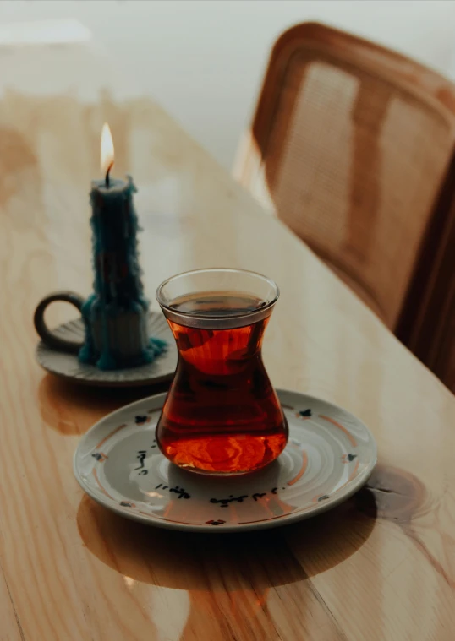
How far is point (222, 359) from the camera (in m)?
0.696
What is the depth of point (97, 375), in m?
0.809
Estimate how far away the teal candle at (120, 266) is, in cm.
81.4
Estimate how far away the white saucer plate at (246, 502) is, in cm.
69.8
